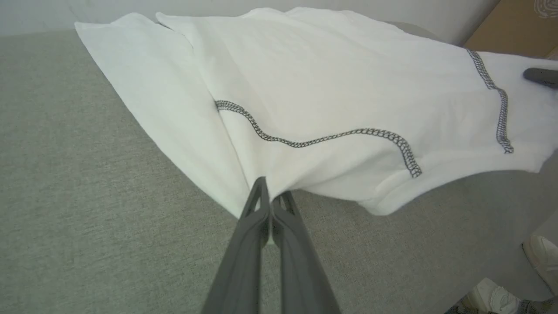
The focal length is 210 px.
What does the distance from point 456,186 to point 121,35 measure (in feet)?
1.410

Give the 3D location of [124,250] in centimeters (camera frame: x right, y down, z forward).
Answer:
(-10.2, 6.6, 13.9)

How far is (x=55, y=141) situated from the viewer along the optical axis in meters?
0.174

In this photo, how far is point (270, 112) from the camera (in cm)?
21.4

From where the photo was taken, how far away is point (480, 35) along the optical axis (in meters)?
0.813

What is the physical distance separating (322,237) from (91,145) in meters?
0.206

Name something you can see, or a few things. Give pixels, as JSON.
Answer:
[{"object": "pale shoe", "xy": [540, 257]}]

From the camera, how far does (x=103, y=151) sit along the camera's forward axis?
174 mm

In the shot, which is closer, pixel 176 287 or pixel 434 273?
pixel 176 287

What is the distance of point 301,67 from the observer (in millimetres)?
271

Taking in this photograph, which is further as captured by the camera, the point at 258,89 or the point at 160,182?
the point at 258,89

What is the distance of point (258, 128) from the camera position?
18.7cm

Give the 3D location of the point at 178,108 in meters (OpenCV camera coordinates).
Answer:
(-0.090, -0.039, 0.195)

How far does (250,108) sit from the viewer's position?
0.673 feet

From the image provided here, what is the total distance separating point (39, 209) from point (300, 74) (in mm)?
265

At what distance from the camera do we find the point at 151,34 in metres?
0.269

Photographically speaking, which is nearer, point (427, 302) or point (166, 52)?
point (427, 302)
